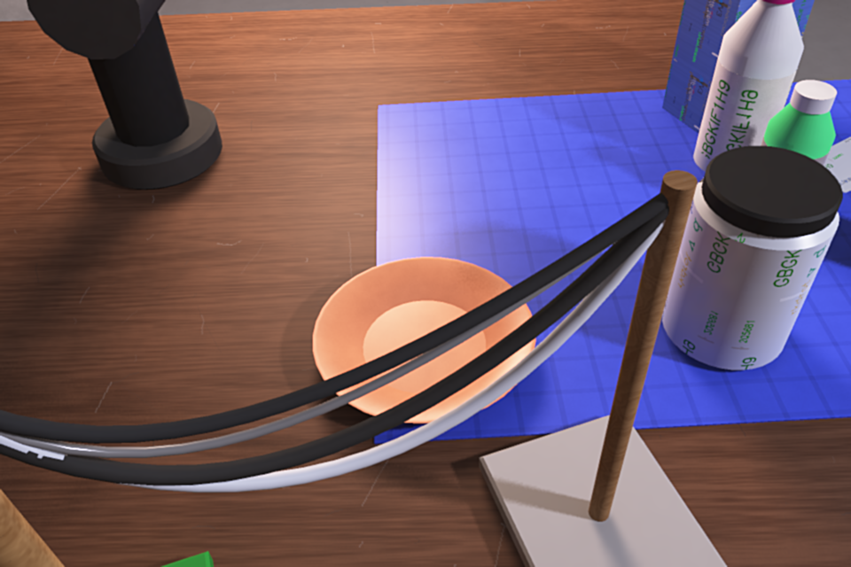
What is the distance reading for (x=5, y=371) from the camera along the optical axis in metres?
0.56

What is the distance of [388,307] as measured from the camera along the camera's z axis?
0.58 metres

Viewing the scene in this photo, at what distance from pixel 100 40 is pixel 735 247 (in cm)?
52.3

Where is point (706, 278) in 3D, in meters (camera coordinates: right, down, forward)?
(0.185, -0.003, 0.486)

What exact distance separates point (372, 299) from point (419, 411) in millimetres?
282

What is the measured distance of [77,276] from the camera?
632mm

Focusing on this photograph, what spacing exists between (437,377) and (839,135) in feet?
1.65

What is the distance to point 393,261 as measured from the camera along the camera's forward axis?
600 millimetres

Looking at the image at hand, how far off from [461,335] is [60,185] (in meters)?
0.59

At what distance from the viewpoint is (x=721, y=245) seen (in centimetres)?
46.3

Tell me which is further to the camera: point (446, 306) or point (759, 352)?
point (446, 306)

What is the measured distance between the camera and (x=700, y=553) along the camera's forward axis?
16.48 inches

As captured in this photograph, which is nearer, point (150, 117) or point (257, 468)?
point (257, 468)

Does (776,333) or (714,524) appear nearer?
(714,524)

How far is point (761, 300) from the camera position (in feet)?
1.56

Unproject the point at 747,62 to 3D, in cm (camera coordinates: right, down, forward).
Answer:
(26.8, -18.4, 61.7)

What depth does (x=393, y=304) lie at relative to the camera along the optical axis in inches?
23.00
